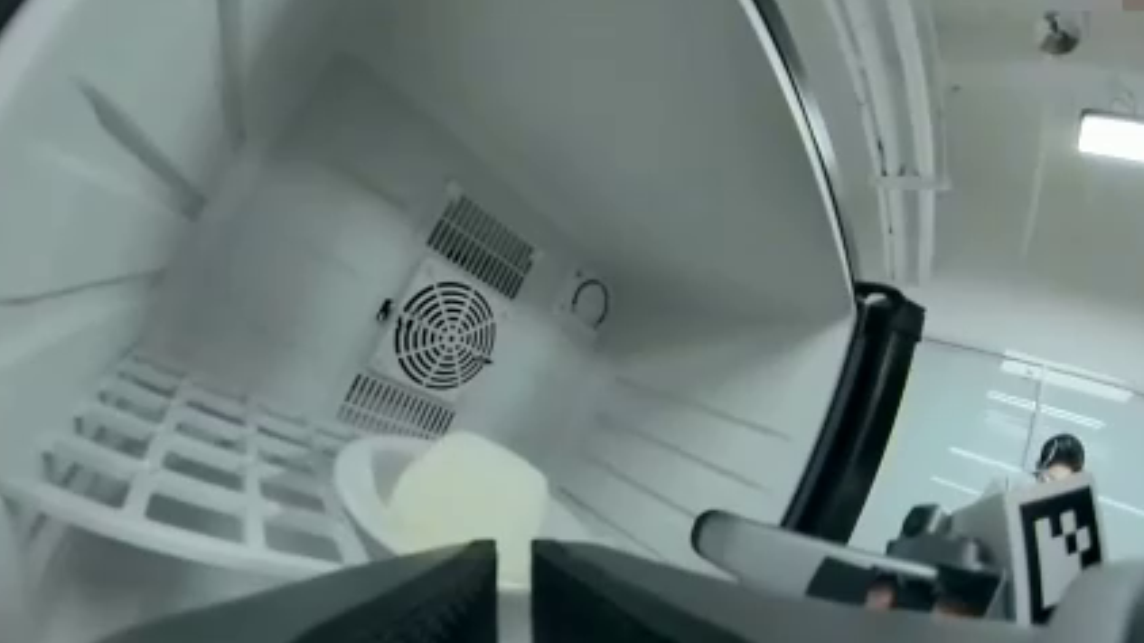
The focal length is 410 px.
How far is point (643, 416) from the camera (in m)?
0.350
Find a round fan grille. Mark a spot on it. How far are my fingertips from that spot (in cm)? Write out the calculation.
Where the fingertips would meet: pixel (553, 527), depth ≈ 11.0 cm
Round fan grille: pixel (448, 324), depth ≈ 29.1 cm
Ahead = object depth - fingertip depth = 29.1 - 11.0 = 18.1 cm
Right of the fingertips ≈ -6.3 cm
Down from the fingertips ≈ -6.5 cm
Total distance = √(ahead² + right² + down²) = √(18.1² + (-6.3)² + (-6.5)²) = 20.2 cm
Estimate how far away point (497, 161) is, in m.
0.285
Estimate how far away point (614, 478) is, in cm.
34.3
